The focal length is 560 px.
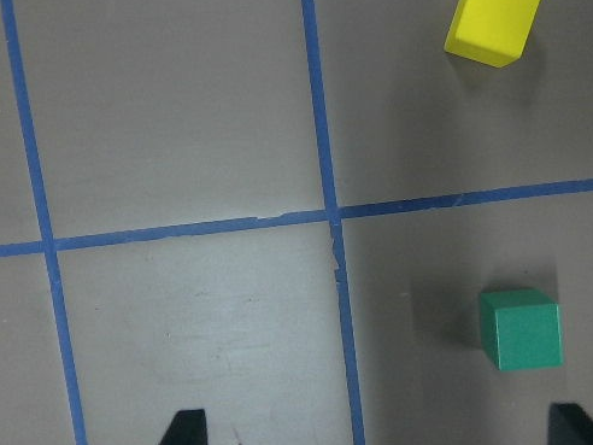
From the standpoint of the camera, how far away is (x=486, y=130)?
1.454ft

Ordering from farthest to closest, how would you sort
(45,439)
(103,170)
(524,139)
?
(45,439), (103,170), (524,139)

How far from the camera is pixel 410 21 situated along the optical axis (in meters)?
0.438

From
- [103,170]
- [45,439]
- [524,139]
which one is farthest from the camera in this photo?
[45,439]

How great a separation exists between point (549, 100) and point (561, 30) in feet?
0.181

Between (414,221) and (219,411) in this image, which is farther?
(219,411)

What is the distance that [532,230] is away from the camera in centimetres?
45.0

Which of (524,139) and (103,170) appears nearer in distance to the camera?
(524,139)

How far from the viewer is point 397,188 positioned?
45.4 centimetres

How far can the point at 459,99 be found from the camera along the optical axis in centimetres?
44.2

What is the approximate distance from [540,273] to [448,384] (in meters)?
0.121

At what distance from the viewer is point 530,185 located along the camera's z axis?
0.446 metres

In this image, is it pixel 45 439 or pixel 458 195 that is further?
pixel 45 439

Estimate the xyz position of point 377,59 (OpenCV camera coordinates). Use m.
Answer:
(0.065, -0.130, 0.443)

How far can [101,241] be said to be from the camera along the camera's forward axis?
0.478 m

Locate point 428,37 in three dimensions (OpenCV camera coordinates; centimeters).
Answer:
(10.5, -14.7, 43.8)

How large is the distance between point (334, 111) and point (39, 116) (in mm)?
241

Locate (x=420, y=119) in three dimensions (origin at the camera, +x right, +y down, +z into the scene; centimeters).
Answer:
(10.0, -8.3, 44.6)

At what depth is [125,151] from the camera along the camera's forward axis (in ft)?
1.533

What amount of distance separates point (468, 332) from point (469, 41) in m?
0.234

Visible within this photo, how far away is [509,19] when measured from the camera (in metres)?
0.385

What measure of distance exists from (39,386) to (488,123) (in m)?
0.440

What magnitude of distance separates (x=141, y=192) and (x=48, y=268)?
103 mm
